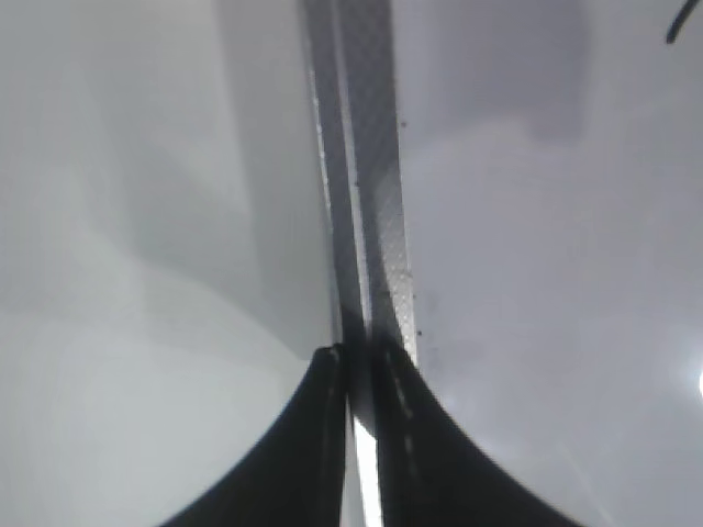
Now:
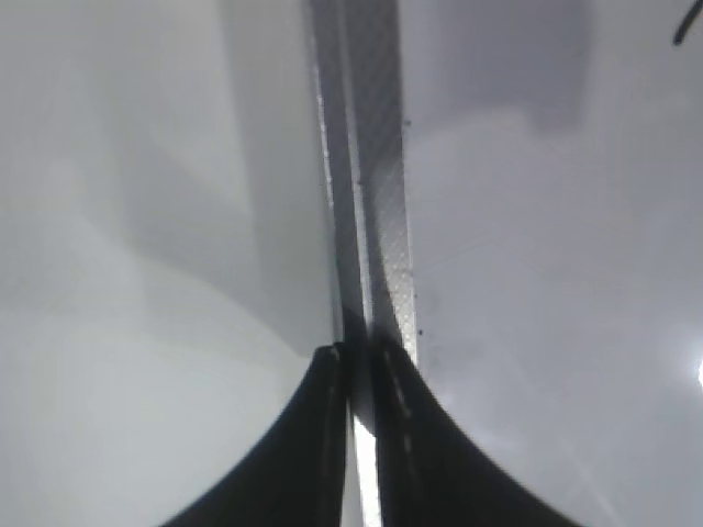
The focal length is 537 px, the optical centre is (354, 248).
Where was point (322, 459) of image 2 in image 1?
on the gripper
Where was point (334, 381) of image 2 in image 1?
on the gripper
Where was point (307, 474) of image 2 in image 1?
on the gripper
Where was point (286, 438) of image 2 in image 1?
on the gripper
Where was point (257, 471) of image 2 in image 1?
on the gripper
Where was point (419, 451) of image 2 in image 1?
on the gripper
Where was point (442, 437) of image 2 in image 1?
on the gripper
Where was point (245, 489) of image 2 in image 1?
on the gripper
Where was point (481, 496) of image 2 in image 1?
on the gripper
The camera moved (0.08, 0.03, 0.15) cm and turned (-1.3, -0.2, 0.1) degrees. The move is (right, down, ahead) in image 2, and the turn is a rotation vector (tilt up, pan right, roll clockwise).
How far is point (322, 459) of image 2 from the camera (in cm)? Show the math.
Same point in image 1: it moves with the camera, so can't triangulate
Depth by eye ~ 7.8 cm
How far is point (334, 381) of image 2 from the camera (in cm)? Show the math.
Same point in image 1: it moves with the camera, so can't triangulate
Depth by eye ~ 9.9 cm
